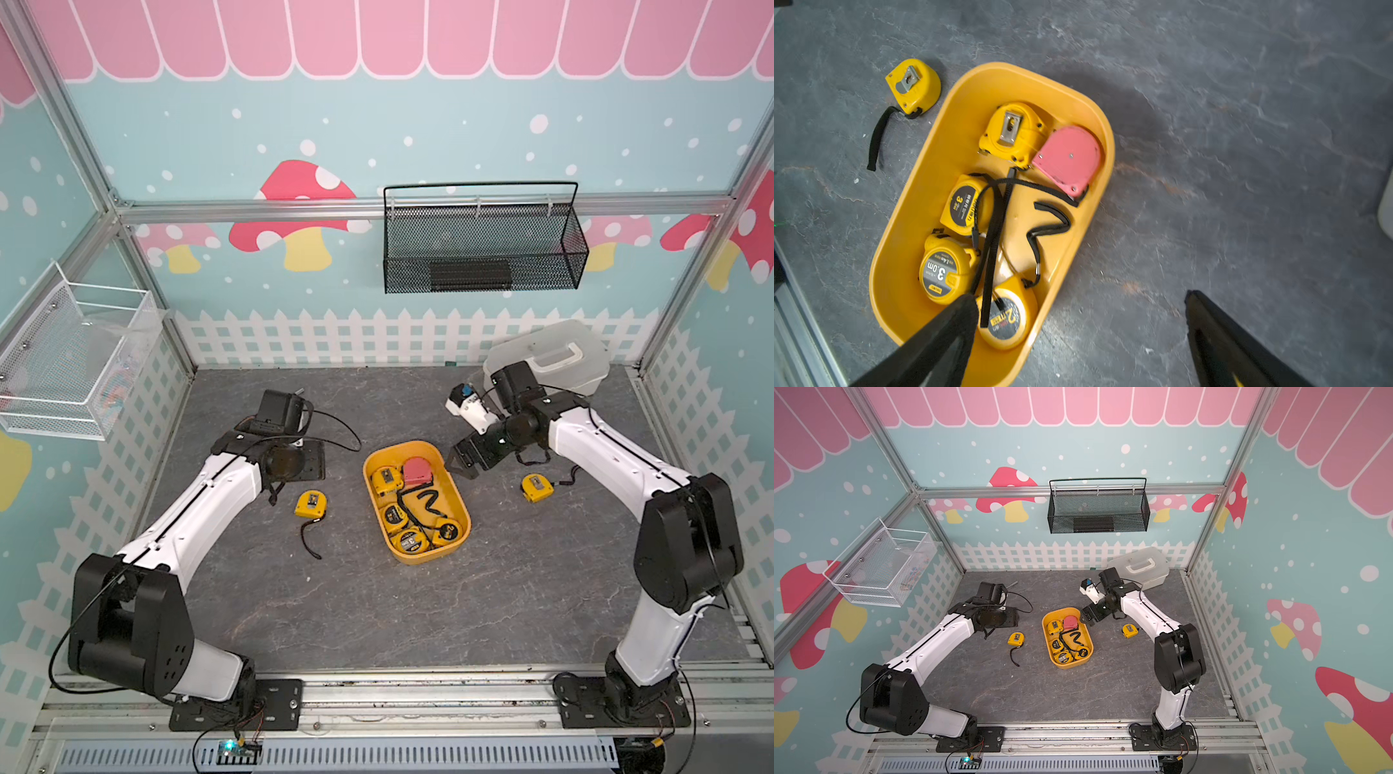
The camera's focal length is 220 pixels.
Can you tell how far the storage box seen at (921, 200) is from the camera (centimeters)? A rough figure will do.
21
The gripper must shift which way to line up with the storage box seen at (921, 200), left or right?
left
